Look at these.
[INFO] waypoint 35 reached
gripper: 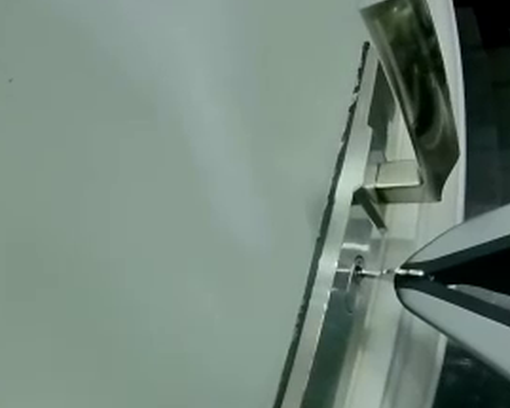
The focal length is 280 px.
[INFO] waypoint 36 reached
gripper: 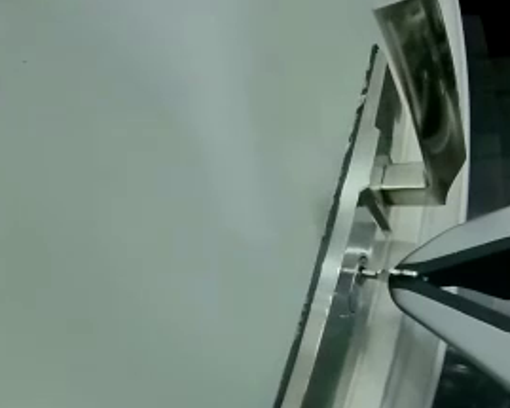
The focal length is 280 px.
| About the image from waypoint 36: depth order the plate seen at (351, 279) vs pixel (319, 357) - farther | the plate seen at (351, 279) |
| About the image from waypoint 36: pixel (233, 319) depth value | 11.2cm |
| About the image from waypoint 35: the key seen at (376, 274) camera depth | 19.4cm |
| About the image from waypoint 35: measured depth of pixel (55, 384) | 6.3cm |
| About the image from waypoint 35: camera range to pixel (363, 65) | 22.9cm |
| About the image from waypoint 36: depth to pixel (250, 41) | 13.1cm |
